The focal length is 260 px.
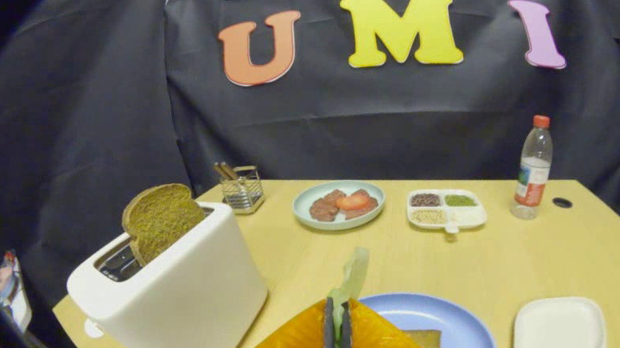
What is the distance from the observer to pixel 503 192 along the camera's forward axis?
51.5 centimetres

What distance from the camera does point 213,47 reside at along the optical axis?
0.835 meters

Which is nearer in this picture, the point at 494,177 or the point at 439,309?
the point at 439,309

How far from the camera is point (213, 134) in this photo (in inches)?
36.99

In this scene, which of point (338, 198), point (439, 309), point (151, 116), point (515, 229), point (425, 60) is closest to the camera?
point (439, 309)

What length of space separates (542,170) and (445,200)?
0.232m

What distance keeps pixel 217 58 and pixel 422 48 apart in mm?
728

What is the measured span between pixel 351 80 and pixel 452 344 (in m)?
0.778

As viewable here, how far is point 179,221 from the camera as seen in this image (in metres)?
0.243

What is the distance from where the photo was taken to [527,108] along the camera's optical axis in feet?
1.862

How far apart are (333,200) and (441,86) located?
50.5 cm

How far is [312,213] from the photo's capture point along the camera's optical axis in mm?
547

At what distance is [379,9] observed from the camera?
62.8cm

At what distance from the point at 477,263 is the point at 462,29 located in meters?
0.758

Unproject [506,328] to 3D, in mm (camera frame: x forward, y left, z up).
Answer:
(178, -224, -211)

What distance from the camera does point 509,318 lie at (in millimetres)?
189

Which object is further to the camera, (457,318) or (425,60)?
(425,60)

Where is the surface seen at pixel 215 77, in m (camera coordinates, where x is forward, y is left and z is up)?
(0.867, 0.371, 0.419)

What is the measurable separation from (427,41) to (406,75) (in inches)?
6.02

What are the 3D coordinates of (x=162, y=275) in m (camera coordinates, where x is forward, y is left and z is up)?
(0.169, 0.126, -0.092)

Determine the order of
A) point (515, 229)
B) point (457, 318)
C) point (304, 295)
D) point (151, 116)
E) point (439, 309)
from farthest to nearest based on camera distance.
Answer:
point (151, 116)
point (515, 229)
point (304, 295)
point (439, 309)
point (457, 318)

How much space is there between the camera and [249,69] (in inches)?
32.40

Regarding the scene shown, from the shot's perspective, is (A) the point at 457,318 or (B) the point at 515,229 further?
(B) the point at 515,229
